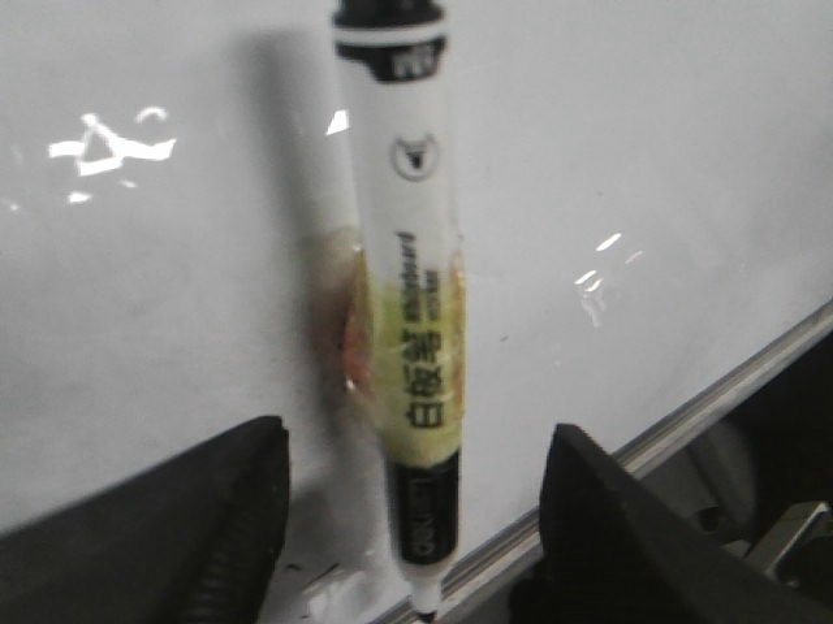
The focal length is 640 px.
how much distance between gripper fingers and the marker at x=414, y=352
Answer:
Roughly 28 mm.
